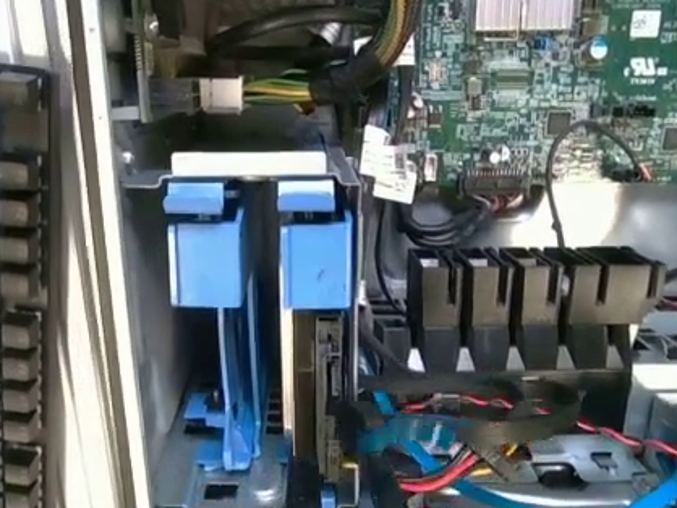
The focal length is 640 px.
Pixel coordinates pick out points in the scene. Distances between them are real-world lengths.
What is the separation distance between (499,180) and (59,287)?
0.243m

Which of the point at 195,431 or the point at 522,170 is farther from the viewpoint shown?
the point at 522,170

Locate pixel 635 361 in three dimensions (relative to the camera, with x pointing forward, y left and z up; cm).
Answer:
(27.6, -12.5, -4.6)

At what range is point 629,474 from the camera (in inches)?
10.72

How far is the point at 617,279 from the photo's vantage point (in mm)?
266

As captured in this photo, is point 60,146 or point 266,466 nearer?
point 266,466

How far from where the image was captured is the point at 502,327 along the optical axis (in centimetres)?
27.0

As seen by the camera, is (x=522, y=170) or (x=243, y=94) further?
(x=522, y=170)

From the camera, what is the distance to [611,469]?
27.6 cm

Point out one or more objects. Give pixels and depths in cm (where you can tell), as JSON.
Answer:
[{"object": "drive cage", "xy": [144, 322]}, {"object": "disk", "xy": [318, 371], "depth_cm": 20.8}]

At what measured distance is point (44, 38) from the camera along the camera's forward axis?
12.60 inches

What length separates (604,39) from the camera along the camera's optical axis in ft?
1.029

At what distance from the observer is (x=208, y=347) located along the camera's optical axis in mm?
301

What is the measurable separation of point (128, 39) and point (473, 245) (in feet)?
0.713

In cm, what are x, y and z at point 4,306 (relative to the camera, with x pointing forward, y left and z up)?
(33.0, 18.1, -2.8)

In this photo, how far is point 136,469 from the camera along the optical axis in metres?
0.194

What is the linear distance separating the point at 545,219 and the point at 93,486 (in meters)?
0.317
